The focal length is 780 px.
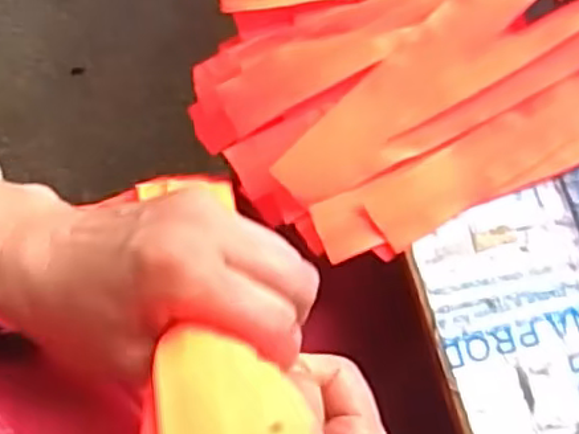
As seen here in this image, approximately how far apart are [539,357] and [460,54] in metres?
0.160

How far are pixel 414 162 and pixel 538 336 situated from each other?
0.357 feet

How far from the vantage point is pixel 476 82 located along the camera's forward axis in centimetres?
40.4

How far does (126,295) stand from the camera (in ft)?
0.923

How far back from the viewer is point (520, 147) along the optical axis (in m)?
0.406

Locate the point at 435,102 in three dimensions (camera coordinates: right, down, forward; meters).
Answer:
(0.077, -0.060, 0.406)

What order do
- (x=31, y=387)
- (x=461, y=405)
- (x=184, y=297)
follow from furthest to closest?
(x=461, y=405) > (x=31, y=387) > (x=184, y=297)

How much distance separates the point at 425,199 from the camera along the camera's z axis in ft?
1.331

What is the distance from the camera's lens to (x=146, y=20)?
1325mm

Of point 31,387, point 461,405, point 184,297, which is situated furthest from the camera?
point 461,405

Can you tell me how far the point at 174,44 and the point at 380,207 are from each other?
94.7 centimetres

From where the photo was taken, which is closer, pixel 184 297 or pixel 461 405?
pixel 184 297

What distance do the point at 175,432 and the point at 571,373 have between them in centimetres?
22.5

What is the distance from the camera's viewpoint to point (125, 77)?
1.266 meters

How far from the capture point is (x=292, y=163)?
0.416m

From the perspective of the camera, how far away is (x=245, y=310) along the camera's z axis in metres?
0.281

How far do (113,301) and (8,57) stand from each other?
1.107 metres

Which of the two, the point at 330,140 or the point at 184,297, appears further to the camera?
the point at 330,140

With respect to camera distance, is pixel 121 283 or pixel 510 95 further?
pixel 510 95

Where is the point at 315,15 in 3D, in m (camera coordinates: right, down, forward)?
(0.015, -0.111, 0.425)

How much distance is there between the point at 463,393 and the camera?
1.264 ft

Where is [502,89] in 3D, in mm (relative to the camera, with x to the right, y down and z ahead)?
(112, -67, 402)

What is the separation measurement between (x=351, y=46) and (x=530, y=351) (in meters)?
0.182
